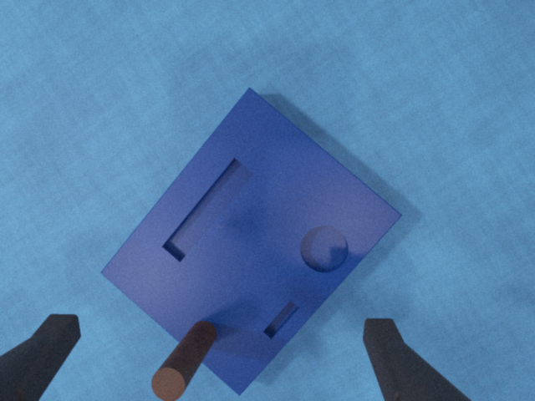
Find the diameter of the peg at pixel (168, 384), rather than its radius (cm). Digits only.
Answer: 1.2
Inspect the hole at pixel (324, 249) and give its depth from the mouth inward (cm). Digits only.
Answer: 0.6
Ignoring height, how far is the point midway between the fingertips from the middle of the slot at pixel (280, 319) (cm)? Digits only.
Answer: 2.5
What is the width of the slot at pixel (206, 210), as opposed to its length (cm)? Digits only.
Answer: 1.1
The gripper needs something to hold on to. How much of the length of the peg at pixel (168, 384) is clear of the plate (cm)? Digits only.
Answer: 4.7
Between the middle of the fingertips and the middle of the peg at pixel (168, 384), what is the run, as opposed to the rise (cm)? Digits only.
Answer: 3.9
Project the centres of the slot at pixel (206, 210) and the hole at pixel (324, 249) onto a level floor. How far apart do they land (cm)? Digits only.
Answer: 5.6
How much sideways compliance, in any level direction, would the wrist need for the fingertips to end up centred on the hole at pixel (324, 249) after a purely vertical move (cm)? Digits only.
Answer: 3.2
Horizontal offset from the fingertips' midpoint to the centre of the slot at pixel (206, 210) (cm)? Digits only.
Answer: 3.5
